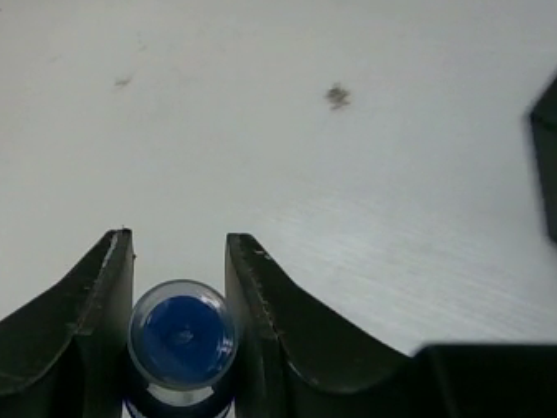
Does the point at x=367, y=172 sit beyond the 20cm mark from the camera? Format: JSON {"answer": true}
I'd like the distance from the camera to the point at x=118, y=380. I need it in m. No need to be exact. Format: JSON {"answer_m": 0.12}
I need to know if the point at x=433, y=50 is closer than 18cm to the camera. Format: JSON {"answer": false}
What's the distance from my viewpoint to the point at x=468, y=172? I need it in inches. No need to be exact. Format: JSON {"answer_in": 16}
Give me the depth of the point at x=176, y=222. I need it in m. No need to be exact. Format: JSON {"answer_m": 0.46}
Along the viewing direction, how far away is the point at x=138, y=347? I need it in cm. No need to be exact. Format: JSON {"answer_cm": 11}
